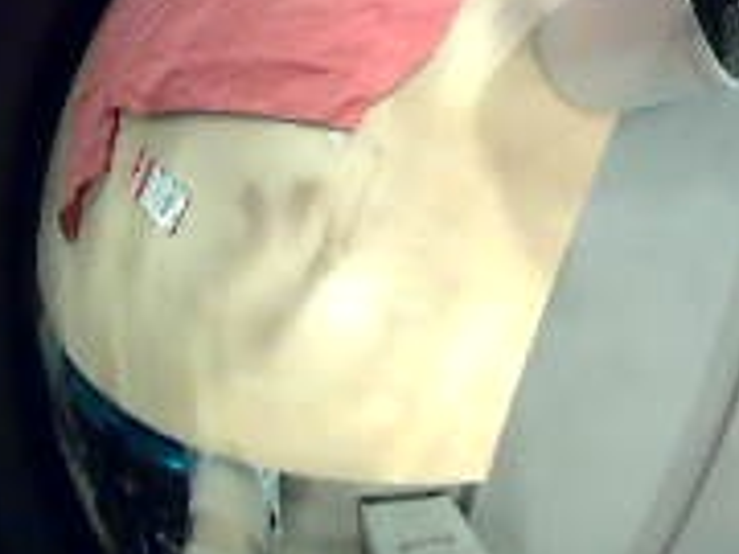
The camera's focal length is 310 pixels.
**Question:** What depth does the camera see pixel (367,55) at? Tell me briefly.
**Answer:** It's 30.1 cm away.

**Question:** Find the distance between pixel (691,531) and the camera. Tell me briefly.
**Answer:** The depth is 28.6 cm.

**Question:** between pixel (404,441) and pixel (642,285) which is further from camera
Tell me briefly.
**Answer:** It would be pixel (642,285).

